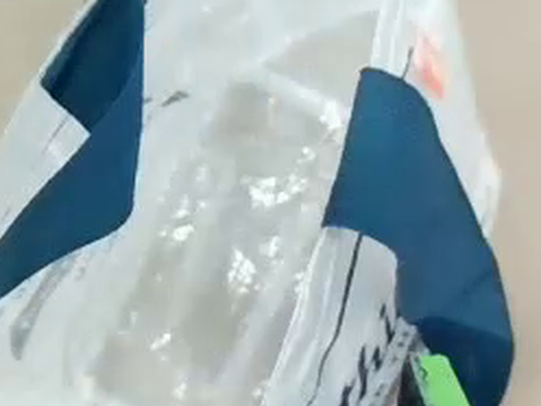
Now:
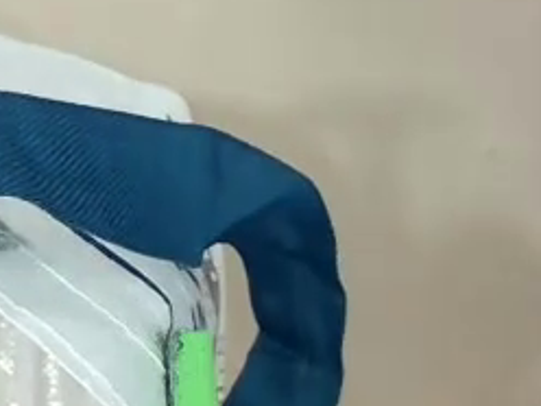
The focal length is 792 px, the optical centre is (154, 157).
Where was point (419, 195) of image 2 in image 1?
[530, 279]
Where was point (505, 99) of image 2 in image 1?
out of view
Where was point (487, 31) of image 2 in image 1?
out of view
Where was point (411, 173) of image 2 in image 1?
[526, 259]
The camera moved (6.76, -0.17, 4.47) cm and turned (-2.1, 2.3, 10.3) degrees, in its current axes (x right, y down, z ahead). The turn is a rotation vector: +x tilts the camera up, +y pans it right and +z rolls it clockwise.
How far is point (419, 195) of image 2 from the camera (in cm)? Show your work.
Match in image 1: (530, 279)
Lens distortion: too large to triangulate
Depth by eye ≈ 33.9 cm
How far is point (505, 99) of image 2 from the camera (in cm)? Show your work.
Match in image 1: out of view, so can't triangulate
Depth by eye ≈ 32.9 cm
